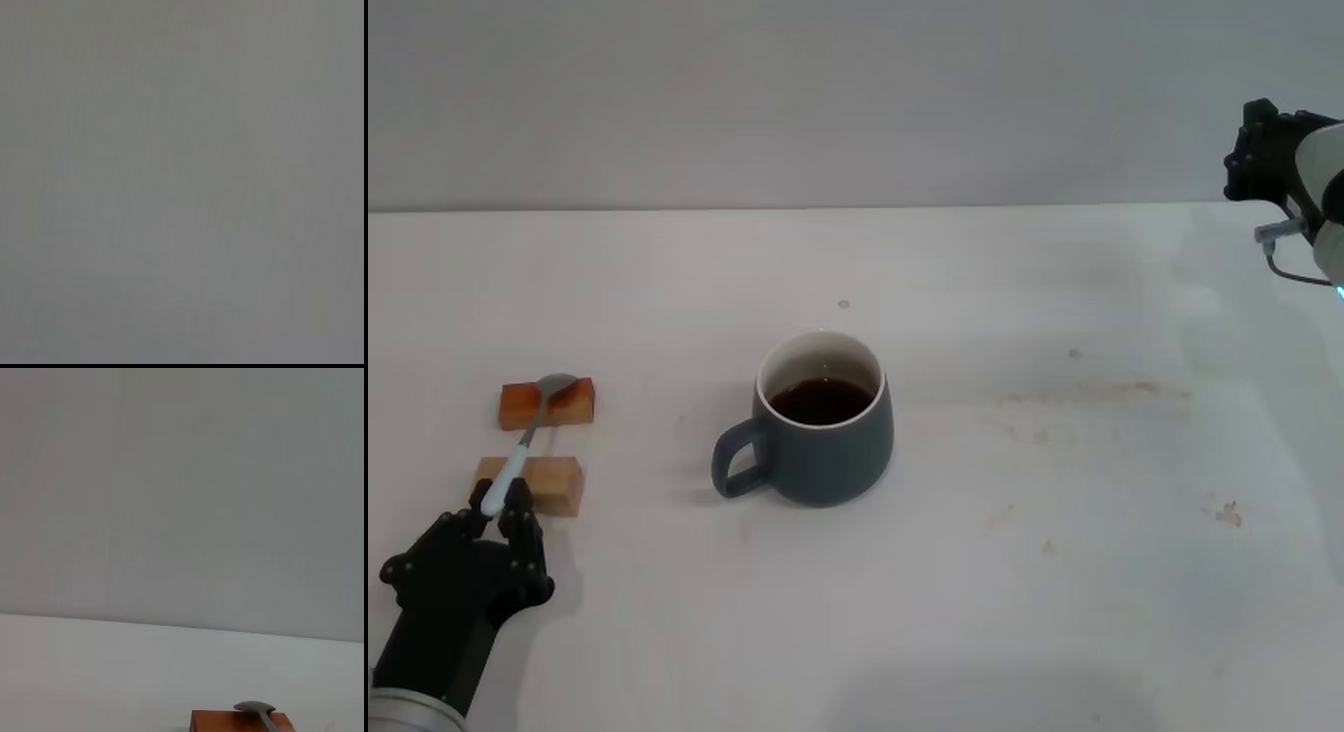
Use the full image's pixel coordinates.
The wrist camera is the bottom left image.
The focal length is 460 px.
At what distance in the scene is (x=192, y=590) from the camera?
18.65 inches

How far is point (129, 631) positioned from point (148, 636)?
2.1cm

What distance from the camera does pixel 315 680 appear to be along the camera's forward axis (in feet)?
1.256

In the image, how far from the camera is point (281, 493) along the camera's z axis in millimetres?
454

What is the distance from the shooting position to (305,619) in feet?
1.588

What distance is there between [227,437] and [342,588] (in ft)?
0.641

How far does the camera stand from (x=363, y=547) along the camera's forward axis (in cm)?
47.0

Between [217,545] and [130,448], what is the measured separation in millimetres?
127

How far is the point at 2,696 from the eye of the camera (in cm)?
32.0

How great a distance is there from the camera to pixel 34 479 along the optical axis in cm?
44.2

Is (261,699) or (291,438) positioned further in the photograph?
(291,438)

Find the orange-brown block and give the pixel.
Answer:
(241, 721)

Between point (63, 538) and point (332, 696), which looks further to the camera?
point (63, 538)

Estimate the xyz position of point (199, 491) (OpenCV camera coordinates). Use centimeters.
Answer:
(1.7, -5.7, 44.8)

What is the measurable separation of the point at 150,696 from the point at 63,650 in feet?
0.351

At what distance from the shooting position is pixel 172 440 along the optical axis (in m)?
0.435

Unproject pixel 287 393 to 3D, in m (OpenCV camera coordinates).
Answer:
(0.099, -0.146, 0.432)

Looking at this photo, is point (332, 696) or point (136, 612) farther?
point (136, 612)
